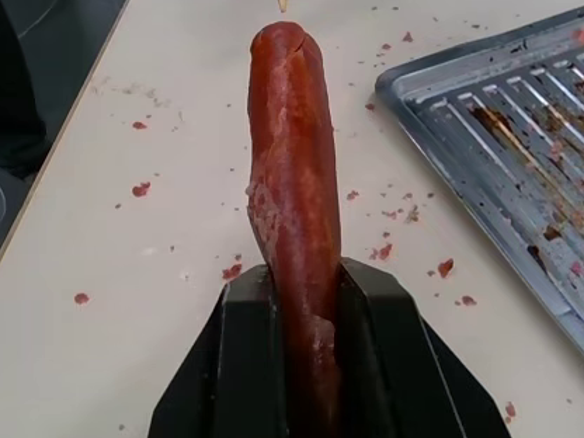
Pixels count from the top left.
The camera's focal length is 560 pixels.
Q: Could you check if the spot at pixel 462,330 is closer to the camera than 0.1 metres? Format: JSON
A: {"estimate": false}
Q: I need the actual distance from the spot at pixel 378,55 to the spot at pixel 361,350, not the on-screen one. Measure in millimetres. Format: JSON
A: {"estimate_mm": 212}
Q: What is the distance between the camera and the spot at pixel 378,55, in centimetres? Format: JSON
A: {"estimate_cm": 25.9}
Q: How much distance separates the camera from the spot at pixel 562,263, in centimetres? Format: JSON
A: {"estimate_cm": 18.8}
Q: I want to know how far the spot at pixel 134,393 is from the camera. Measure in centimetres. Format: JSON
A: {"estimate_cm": 16.5}
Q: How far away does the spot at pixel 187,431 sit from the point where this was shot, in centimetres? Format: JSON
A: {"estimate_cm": 6.2}
